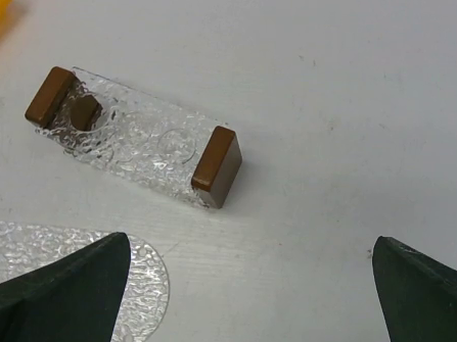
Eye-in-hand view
Question: How far to the side of the end effector does the brown block at (40, 113) lie?
1: left: 7.7 in 2: right: 7.7 in
Answer: 1

Question: How far away along the pointing direction is the brown block at (40, 113) from the gripper fingertips?
1: 8.3 in 2: 14.7 in 3: 4.6 in
Answer: 1

